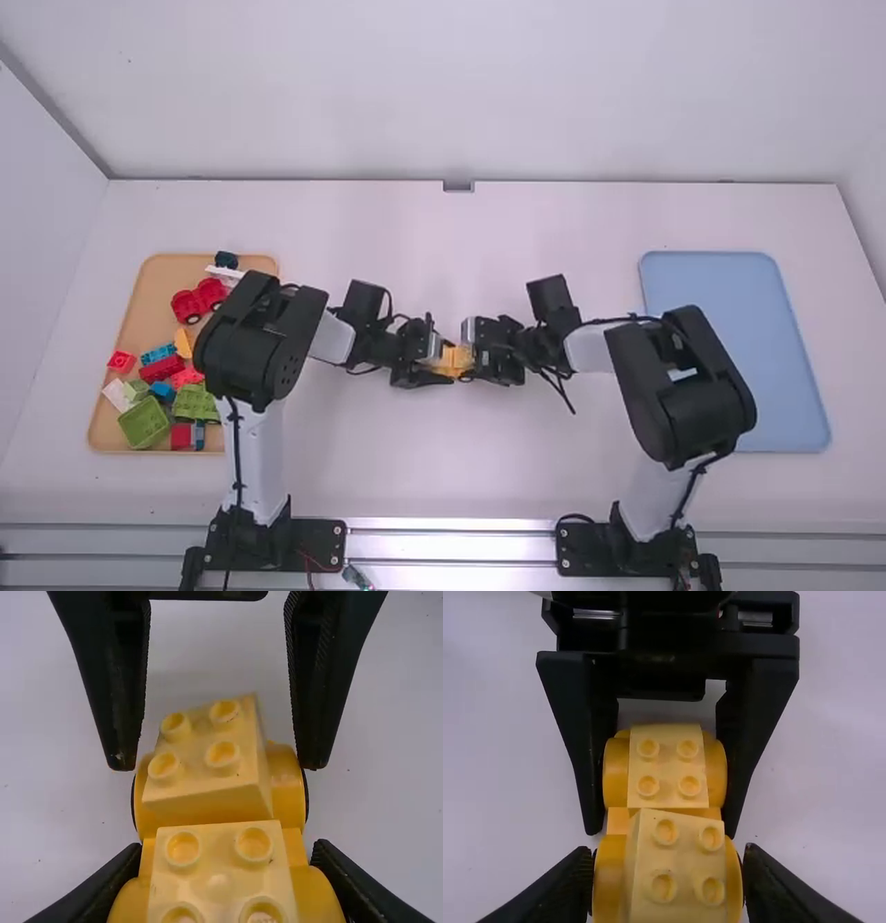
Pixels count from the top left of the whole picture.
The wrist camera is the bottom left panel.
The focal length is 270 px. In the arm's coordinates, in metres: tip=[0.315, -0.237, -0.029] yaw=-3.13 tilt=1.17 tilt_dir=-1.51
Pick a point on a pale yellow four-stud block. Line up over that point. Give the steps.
Pale yellow four-stud block: pixel (218, 868)
Going straight down, the gripper lands at: (229, 857)
Error right in the image ≈ 0.001 m
Error up in the image ≈ -0.015 m
Image right, in the arm's axes = (cos(yaw), sin(yaw)) = (cos(-3.13), sin(-3.13)) = (-1.000, -0.012)
Image up, in the arm's axes = (-sin(yaw), cos(yaw)) = (0.012, -1.000)
Move = error right × image right + error up × image up = 0.001 × (-1.000, -0.012) + (-0.015) × (0.012, -1.000) = (-0.001, 0.015) m
New position = tip + move = (0.315, -0.237) + (-0.001, 0.015) = (0.314, -0.222) m
Distance to move = √((-0.001)² + 0.015²) = 0.015 m
Lined up before the move (within 0.02 m)? 0.015 < 0.02, so yes
